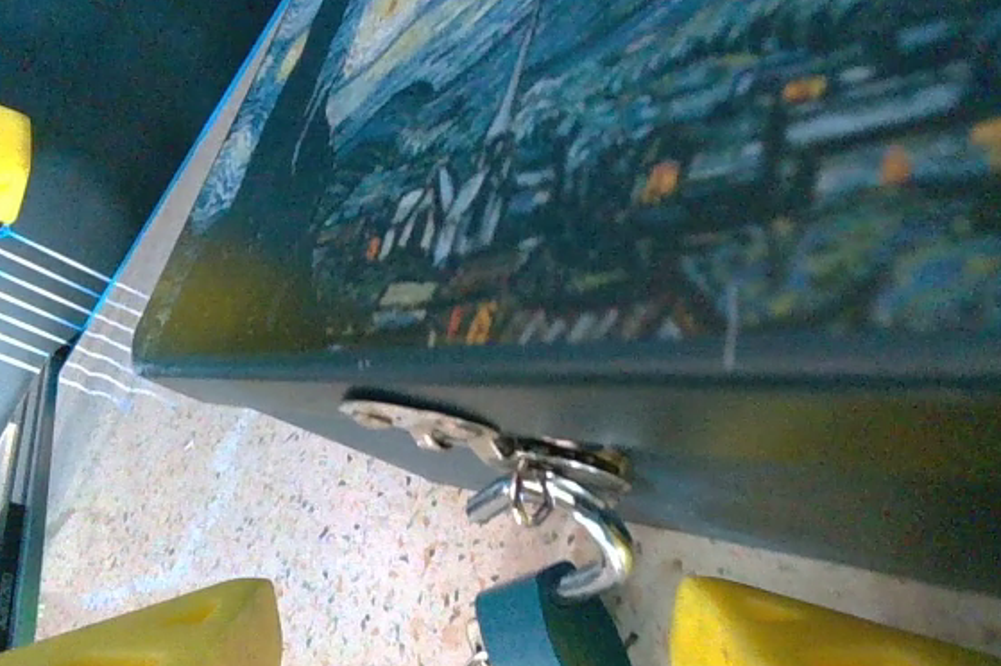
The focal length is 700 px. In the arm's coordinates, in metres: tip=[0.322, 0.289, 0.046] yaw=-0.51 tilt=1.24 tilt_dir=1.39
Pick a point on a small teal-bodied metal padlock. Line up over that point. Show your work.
Small teal-bodied metal padlock: pixel (554, 650)
Going straight down, the gripper lands at: (569, 643)
Gap right in the picture ≈ -0.001 m
Gap up in the picture ≈ 0.000 m
Picture right, in the arm's axes = (cos(yaw), sin(yaw)) = (cos(-0.51), sin(-0.51)) = (0.873, -0.488)
Picture up, in the arm's axes = (-sin(yaw), cos(yaw)) = (0.488, 0.873)
Move = gap right · picture right + gap up · picture up = -0.001 · (0.873, -0.488) + 0.000 · (0.488, 0.873) = (-0.001, 0.000) m
New position = tip + move = (0.322, 0.289) + (-0.001, 0.000) = (0.321, 0.289) m
Length of the move = √((-0.001)² + 0.000²) = 0.001 m
Already lined up (within 0.02 m)? 0.001 < 0.02, so yes
